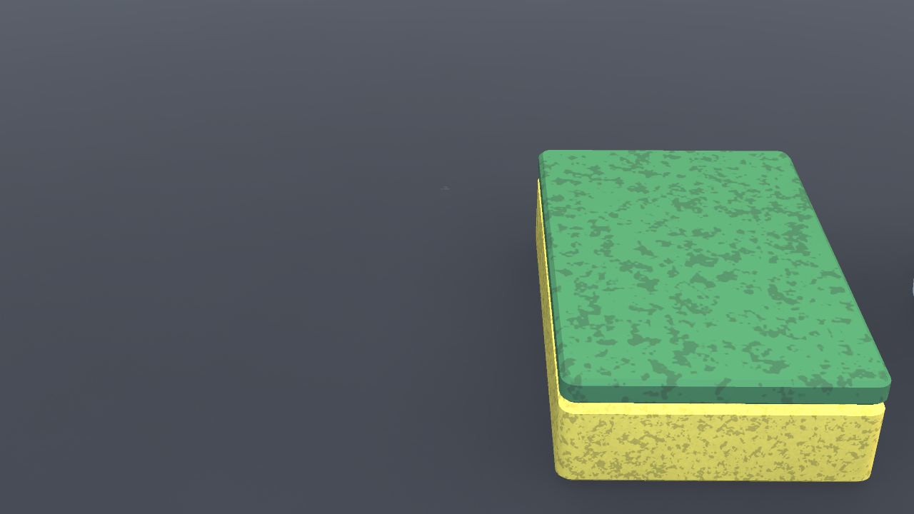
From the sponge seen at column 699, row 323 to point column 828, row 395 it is 31mm.
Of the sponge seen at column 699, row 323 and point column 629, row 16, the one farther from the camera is point column 629, row 16.
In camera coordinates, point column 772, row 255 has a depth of 292mm.
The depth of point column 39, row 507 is 260mm.
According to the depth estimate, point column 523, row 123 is 411mm from the camera.
